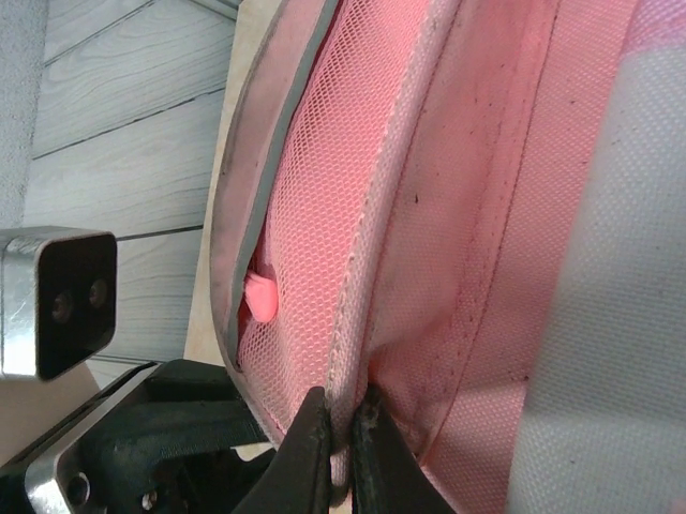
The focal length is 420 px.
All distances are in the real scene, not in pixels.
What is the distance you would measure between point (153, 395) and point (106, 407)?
0.02 m

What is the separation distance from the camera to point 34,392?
131mm

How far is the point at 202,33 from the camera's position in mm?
659

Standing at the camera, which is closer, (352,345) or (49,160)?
(352,345)

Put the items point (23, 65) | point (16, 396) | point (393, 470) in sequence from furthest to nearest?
point (23, 65), point (16, 396), point (393, 470)

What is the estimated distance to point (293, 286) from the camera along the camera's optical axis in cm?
11.0

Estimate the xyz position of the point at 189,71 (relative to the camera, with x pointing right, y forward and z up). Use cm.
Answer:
(-24.5, 65.5, 29.2)

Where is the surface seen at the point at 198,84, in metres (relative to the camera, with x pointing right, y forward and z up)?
(-0.232, 0.663, 0.275)

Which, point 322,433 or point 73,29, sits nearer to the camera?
point 322,433

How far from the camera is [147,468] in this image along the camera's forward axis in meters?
0.13

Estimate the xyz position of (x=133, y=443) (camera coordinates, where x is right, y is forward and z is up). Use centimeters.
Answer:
(-6.4, 12.7, -5.7)

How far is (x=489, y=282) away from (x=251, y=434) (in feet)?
0.30

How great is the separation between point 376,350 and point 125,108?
26.16 inches

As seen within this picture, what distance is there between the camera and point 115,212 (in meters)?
0.62

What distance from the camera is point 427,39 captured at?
0.09 meters

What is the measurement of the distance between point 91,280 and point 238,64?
1.763ft

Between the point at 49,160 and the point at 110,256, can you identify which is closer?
the point at 110,256

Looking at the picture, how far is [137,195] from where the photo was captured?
0.63 metres

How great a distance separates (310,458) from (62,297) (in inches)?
3.98

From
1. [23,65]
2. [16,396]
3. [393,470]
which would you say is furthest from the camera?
[23,65]

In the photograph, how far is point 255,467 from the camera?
0.17m

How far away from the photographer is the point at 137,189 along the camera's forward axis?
63.1 cm

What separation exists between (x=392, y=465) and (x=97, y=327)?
0.12 m
